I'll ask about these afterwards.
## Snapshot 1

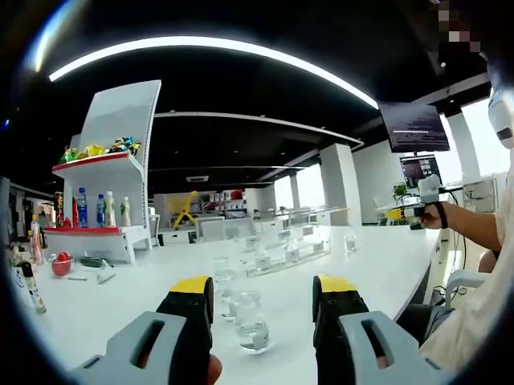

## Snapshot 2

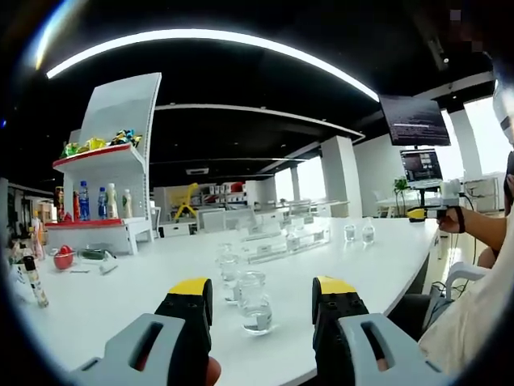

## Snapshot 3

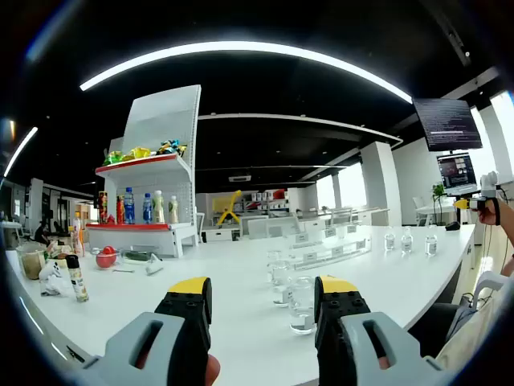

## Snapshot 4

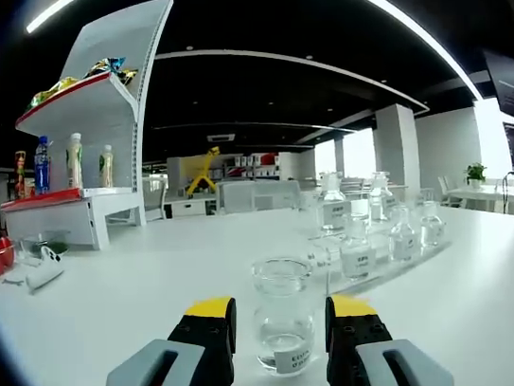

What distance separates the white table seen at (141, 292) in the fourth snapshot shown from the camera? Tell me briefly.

0.24 m or so.

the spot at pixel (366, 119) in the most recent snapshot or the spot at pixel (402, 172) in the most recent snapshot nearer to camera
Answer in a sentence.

The spot at pixel (402, 172) in the most recent snapshot is the nearer one.

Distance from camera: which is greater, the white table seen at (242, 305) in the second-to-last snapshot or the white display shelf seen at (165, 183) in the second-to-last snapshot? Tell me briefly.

Looks like the white display shelf.

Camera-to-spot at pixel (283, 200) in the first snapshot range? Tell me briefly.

Roughly 6.04 m.

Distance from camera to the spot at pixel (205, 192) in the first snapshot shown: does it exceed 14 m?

No

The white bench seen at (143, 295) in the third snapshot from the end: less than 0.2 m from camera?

No

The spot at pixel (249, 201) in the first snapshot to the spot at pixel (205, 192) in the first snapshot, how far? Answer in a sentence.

I'd say 1.68 m.

